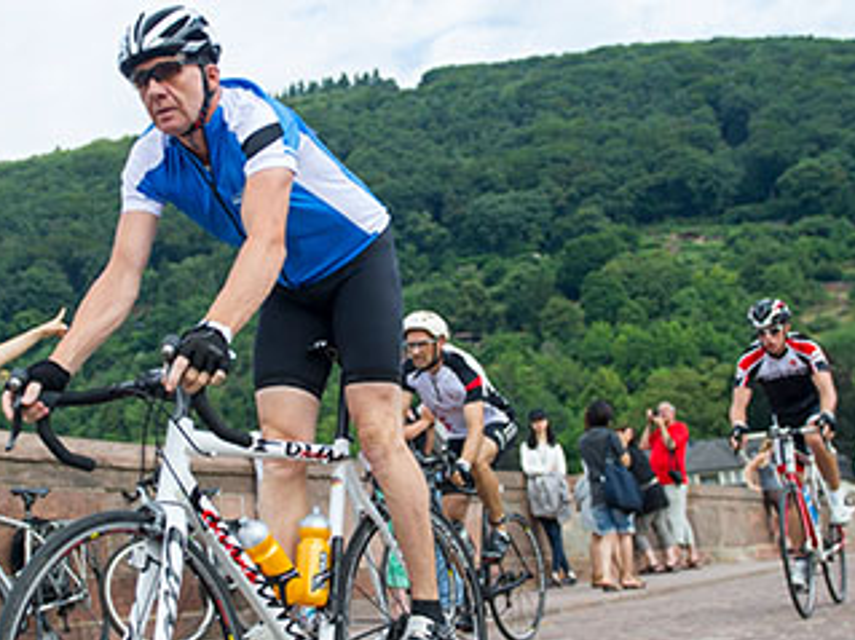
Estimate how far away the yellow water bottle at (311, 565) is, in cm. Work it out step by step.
Opposite edges: (313, 511), (306, 607)
Physical size ≈ 27.4 cm
Size in pixels = √((313 - 306)² + (607 - 511)²) = 96 px
Focal length ≈ 1340 px
Distance = focal length × physical size / size in pixels = 1340 × 27.4 / 96 = 382.5 cm
